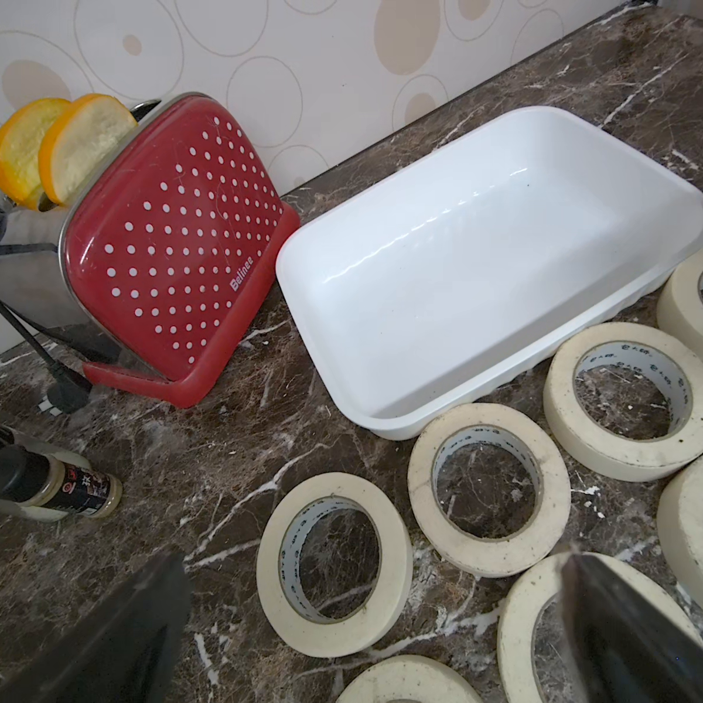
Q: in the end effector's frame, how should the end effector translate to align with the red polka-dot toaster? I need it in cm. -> left: 17.7 and up: 1.8
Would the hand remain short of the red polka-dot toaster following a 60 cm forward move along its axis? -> no
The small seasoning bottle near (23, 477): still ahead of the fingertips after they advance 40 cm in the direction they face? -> no
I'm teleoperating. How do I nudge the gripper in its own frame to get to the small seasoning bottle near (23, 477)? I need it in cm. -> left: 27.7, down: 13.6 and forward: 17.4
